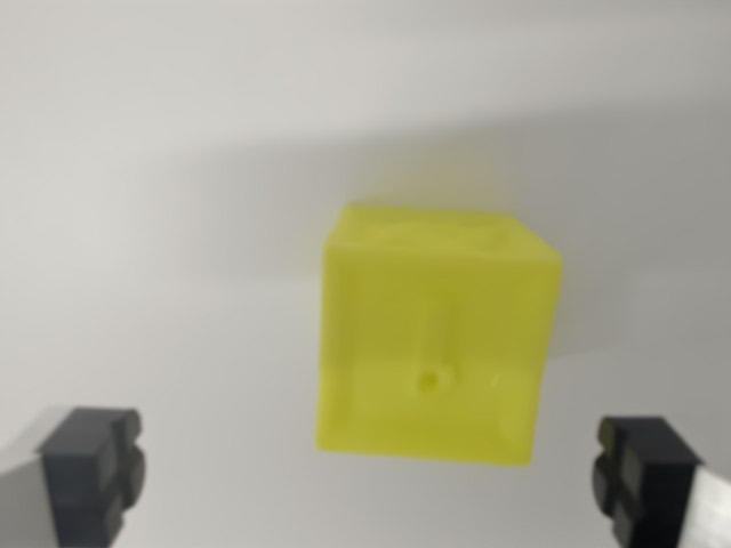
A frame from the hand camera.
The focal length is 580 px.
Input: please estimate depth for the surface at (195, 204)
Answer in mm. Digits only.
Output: 180
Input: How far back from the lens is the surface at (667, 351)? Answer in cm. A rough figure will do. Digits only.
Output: 19
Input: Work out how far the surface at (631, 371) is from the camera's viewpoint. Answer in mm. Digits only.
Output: 195
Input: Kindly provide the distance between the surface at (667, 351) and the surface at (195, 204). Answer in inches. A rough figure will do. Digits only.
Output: 6
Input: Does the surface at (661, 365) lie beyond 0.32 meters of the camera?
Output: No
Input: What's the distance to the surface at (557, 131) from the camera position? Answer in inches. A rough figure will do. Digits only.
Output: 7
